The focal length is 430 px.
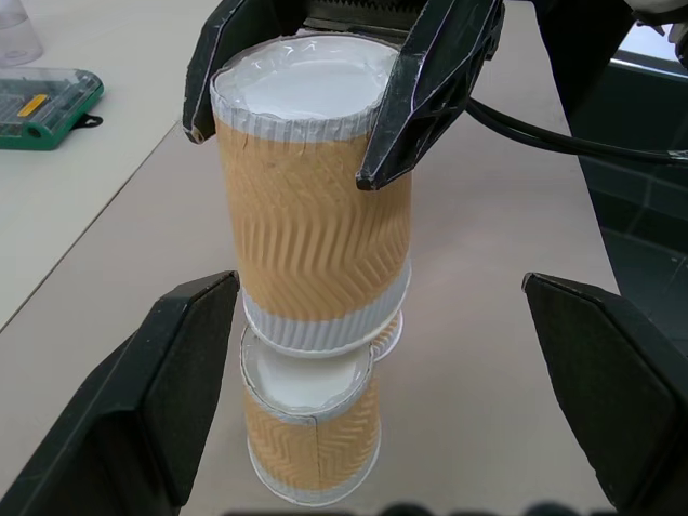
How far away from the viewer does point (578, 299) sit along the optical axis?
80mm

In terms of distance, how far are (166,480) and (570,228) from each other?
0.337 m

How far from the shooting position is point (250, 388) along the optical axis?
150 millimetres

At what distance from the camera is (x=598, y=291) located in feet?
0.260

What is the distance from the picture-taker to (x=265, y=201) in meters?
0.104

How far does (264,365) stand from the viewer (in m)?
0.154

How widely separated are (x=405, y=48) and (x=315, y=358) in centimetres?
10.4

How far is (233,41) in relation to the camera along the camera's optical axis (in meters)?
0.118

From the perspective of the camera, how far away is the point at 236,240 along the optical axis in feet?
0.401

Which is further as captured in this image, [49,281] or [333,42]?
[49,281]

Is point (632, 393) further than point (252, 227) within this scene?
No

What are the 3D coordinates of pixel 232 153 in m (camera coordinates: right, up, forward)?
(-0.027, 0.025, 0.102)

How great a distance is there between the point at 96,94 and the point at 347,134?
0.464 metres

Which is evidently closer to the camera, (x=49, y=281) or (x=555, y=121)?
(x=49, y=281)

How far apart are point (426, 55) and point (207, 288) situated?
0.216 feet

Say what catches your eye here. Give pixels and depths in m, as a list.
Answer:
- top cup (313, 203): 0.101 m

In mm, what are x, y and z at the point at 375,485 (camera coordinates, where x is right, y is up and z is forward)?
(15, -110, 204)

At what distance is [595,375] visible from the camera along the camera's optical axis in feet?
0.246
